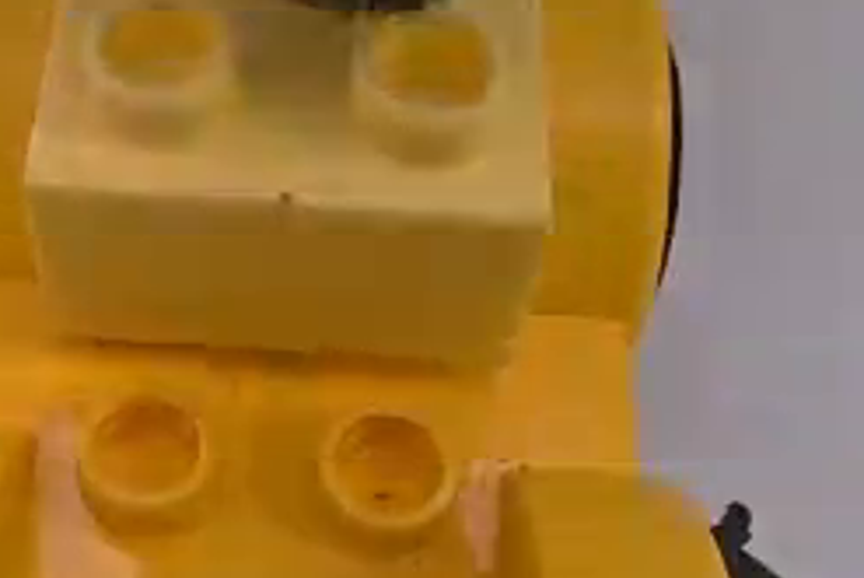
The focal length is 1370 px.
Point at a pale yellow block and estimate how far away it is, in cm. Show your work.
Location: (285, 260)
Edge pixels: (45, 62), (550, 105)
Apparent size = sqrt((550 - 45)^2 + (105 - 62)^2) = 507 px
Physical size: about 3.2 cm
Distance from the camera = focal length * physical size / apparent size = 1370 * 3.2 / 507 = 8.6 cm
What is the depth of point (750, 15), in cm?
14.6
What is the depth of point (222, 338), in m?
0.096
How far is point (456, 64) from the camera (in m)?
0.089
